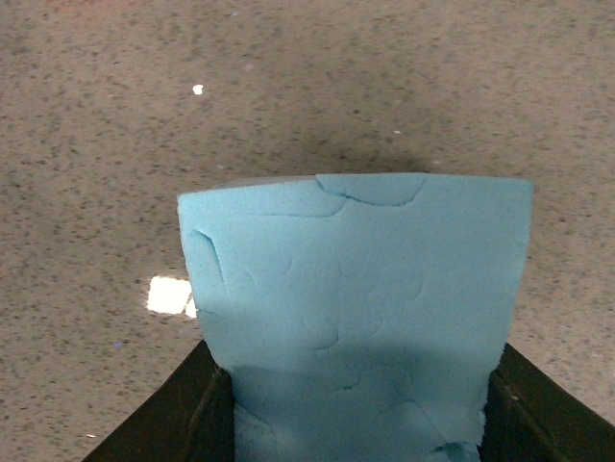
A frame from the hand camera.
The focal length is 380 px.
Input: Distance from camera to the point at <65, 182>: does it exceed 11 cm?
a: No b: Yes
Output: b
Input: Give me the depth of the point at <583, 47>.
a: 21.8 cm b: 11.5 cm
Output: a
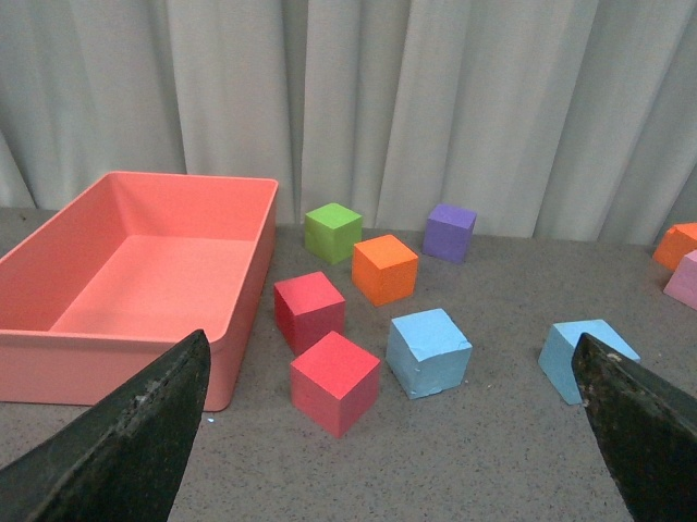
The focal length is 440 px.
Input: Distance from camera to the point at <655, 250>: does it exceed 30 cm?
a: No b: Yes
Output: b
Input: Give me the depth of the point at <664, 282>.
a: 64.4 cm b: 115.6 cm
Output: a
